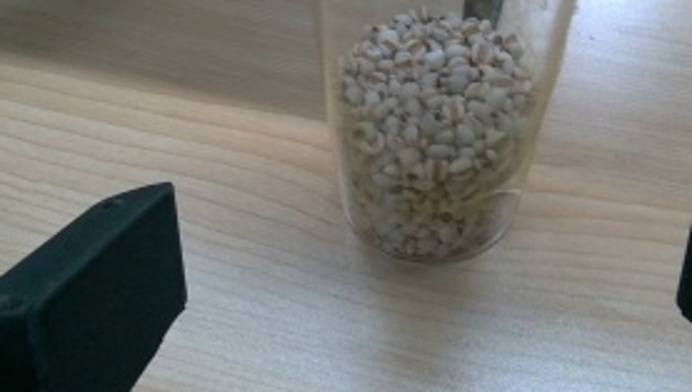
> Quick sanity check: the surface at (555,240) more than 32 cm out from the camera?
Nope.
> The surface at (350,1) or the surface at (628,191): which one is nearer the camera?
The surface at (350,1).
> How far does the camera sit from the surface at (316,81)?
Around 23.9 cm.
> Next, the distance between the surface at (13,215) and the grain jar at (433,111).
Around 16.5 cm.
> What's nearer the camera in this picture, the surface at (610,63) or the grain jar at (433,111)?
The grain jar at (433,111).
